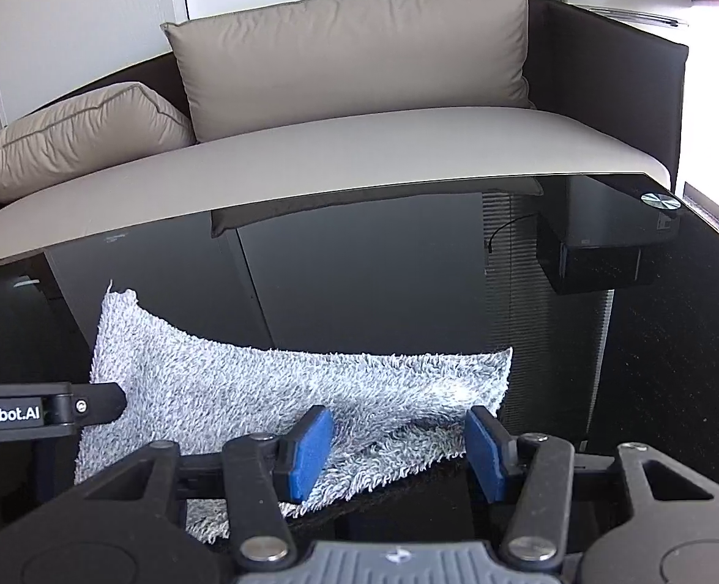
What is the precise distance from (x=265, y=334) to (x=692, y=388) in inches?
8.99

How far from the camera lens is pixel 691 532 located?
49 mm

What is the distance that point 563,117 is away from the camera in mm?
869

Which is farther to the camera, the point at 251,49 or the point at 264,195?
the point at 251,49

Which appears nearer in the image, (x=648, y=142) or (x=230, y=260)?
(x=230, y=260)

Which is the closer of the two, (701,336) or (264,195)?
(701,336)

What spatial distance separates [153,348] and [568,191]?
35.8 centimetres

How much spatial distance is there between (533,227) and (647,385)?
0.173 meters

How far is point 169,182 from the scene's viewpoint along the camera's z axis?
31.35 inches

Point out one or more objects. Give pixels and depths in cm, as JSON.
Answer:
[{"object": "sofa", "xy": [403, 138], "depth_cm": 77.5}]

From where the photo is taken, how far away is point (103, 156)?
3.612 ft

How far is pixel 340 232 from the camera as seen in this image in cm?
36.4

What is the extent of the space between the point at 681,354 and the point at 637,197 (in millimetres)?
223

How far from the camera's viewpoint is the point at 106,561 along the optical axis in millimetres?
48

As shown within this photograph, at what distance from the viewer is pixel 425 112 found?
0.967 metres

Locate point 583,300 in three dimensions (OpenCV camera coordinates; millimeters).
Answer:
(127, 4, 236)

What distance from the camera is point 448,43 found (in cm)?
97.1

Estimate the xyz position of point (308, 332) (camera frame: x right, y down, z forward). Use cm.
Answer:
(-2.9, 2.3, 25.4)
